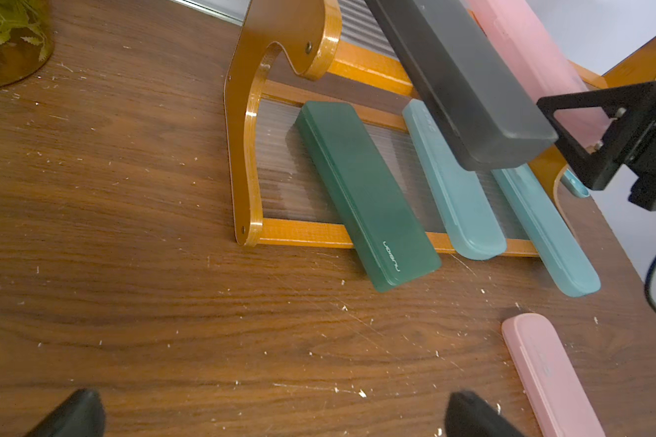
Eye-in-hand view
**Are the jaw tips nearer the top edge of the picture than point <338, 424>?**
Yep

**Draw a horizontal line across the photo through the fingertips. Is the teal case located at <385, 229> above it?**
Yep

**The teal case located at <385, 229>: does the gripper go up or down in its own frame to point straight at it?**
Down

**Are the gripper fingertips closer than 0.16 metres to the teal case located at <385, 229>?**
Nope

